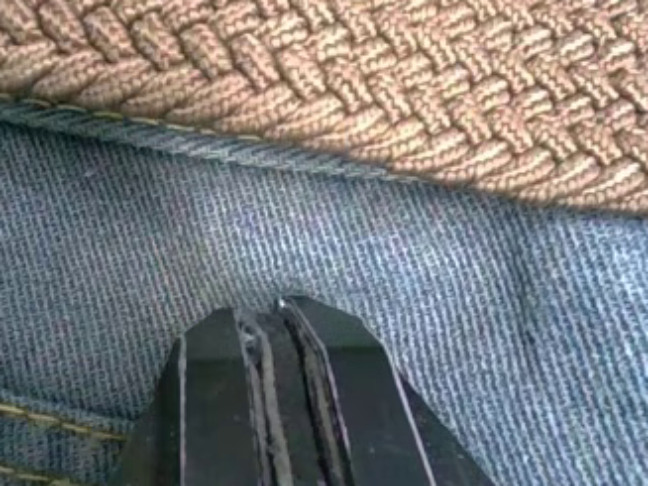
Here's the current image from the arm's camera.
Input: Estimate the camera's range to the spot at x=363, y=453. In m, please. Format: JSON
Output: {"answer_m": 0.066}
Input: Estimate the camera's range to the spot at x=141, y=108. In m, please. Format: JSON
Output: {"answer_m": 0.086}
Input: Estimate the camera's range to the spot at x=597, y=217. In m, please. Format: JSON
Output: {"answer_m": 0.102}
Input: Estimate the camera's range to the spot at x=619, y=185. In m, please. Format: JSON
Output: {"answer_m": 0.098}
